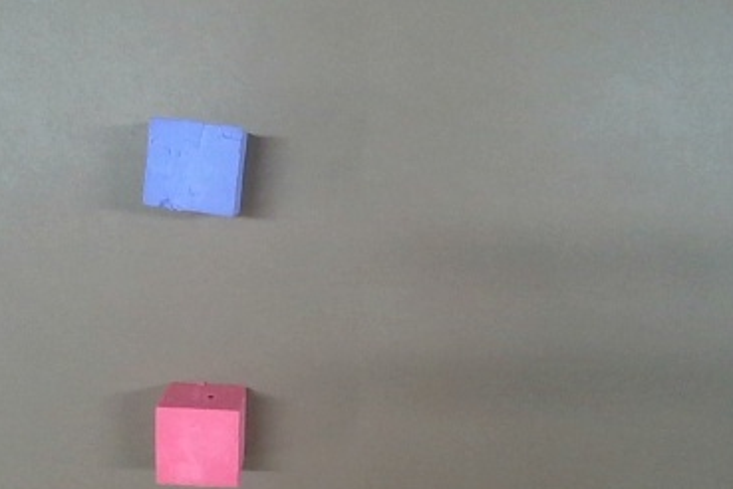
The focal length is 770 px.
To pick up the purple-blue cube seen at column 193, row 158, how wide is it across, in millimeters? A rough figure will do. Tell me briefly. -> About 63 mm, judging by the image.
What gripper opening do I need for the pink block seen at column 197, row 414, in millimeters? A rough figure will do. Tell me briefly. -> I'd say 62 mm.
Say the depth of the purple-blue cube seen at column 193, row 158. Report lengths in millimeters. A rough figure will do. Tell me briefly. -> 510 mm, roughly.
